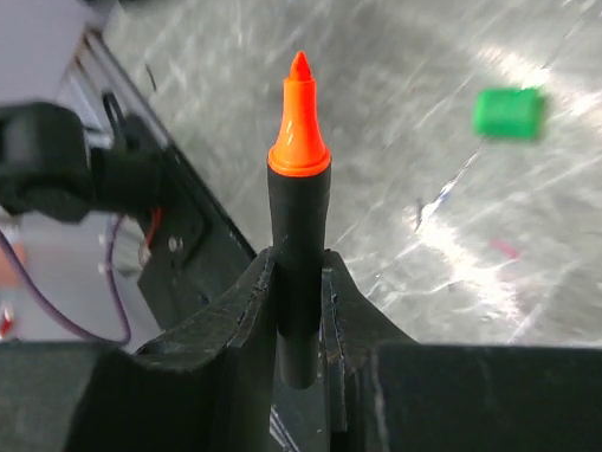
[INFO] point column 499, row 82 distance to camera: 25.4 cm.
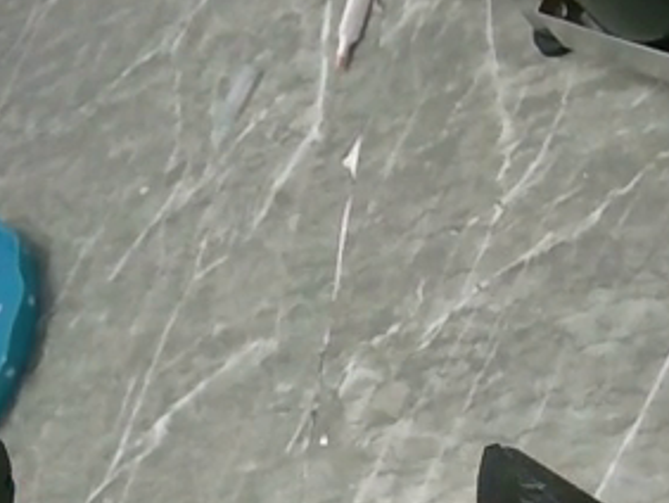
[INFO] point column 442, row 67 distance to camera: 51.5 cm.
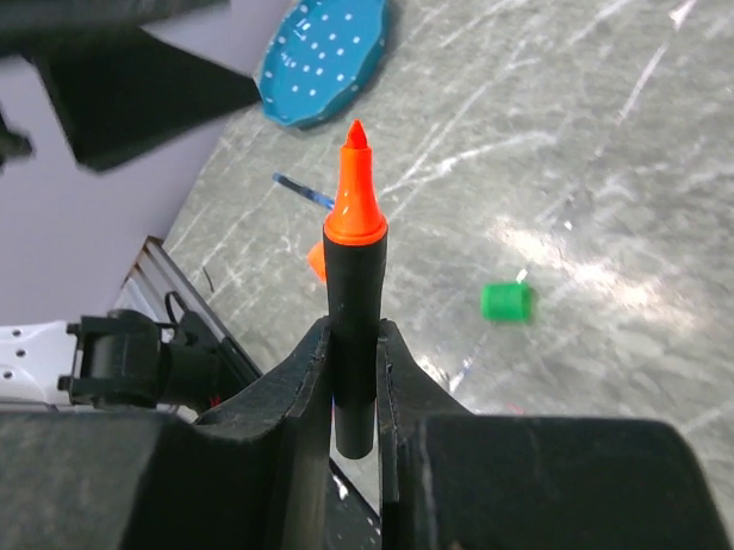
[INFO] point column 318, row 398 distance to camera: 9.8 cm.
